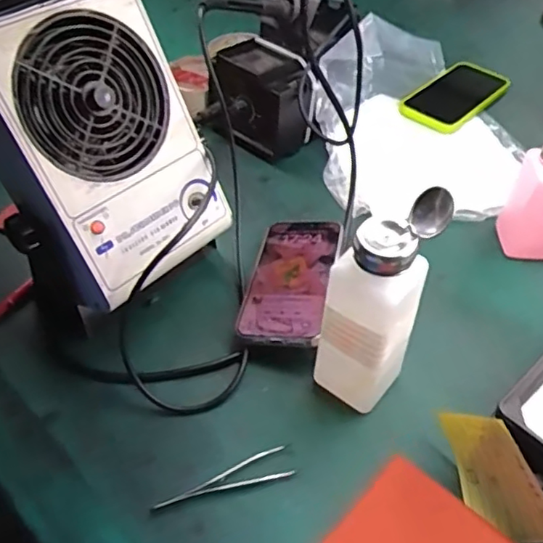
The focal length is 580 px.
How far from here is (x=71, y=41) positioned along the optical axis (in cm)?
42.5

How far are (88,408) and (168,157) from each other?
0.215 m

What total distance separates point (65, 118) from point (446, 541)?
1.321 ft

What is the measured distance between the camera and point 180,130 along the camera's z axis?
48.5 cm

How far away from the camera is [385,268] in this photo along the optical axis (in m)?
0.364

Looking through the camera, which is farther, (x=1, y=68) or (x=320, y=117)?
(x=320, y=117)

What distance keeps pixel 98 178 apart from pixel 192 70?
0.377m

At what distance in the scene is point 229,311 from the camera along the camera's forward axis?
536 millimetres

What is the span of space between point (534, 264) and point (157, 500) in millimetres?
419

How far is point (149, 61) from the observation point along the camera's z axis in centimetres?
46.8

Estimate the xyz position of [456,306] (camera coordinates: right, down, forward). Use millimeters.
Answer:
(175, 33, 552)

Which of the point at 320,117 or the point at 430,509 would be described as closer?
the point at 430,509

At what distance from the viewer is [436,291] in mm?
559

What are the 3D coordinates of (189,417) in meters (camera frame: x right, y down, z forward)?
(-0.065, 0.117, 0.466)

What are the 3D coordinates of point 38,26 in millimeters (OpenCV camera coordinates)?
(-164, -172, 408)

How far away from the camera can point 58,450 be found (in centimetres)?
44.1

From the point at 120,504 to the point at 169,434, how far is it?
0.204 feet

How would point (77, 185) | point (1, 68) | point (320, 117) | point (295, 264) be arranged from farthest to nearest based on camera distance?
1. point (320, 117)
2. point (295, 264)
3. point (77, 185)
4. point (1, 68)

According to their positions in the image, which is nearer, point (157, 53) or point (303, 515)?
point (303, 515)

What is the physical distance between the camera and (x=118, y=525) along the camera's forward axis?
40.5 centimetres

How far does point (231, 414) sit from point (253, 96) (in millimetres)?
363

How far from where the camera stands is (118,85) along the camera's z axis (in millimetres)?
453

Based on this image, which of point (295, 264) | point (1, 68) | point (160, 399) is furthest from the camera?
point (295, 264)
